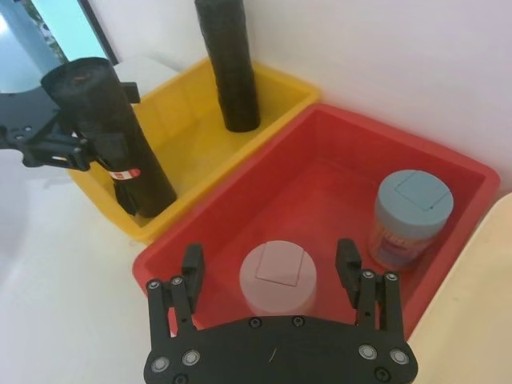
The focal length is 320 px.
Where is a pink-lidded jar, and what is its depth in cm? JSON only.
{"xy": [277, 278], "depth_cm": 19.7}
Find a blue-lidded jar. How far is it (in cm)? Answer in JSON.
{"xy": [410, 215], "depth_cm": 21.1}
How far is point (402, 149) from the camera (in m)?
0.277
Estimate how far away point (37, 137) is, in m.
0.216
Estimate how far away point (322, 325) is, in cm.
10.8
